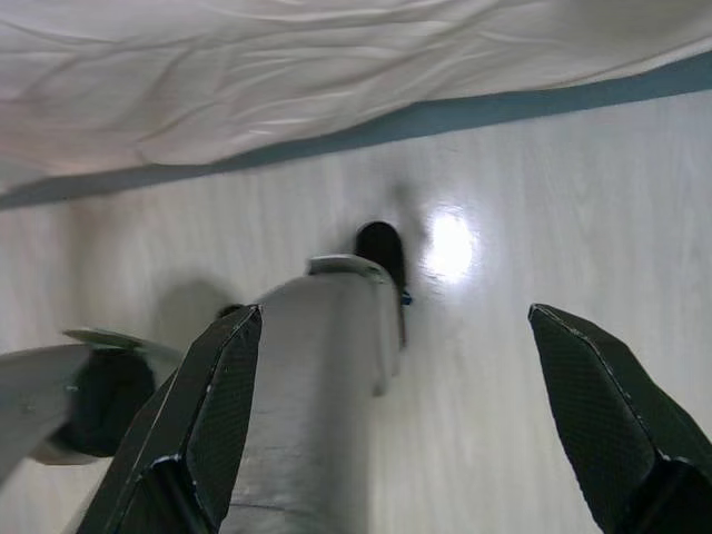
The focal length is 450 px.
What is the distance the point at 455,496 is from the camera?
681 millimetres

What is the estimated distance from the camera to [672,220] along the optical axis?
0.601 meters

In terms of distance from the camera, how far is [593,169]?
605 millimetres

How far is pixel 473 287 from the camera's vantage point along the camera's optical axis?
643 millimetres

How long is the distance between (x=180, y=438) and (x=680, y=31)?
452mm

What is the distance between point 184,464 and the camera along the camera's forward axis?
0.221ft

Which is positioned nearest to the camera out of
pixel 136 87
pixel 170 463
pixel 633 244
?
pixel 170 463

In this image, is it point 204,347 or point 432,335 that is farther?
point 432,335

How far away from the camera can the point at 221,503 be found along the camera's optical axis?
0.264 ft

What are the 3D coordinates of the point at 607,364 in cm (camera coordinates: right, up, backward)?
(4.6, -1.8, -8.2)

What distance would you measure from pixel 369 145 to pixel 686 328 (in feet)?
1.642

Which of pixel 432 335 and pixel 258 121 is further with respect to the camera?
pixel 432 335

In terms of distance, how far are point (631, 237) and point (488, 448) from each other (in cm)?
35.8

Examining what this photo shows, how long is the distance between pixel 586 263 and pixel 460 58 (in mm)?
385

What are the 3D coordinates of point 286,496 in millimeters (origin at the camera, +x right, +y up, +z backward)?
(-17, -58, -113)

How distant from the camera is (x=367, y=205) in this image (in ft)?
2.126

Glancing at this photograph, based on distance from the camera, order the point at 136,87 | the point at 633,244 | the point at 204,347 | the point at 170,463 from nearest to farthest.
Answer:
the point at 170,463 → the point at 204,347 → the point at 136,87 → the point at 633,244

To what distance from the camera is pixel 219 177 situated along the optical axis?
2.184ft

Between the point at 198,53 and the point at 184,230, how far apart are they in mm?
414

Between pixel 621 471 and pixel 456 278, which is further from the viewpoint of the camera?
pixel 456 278

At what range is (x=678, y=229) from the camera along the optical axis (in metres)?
0.602

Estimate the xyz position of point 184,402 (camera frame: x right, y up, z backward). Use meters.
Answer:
(-0.028, -0.023, -0.076)
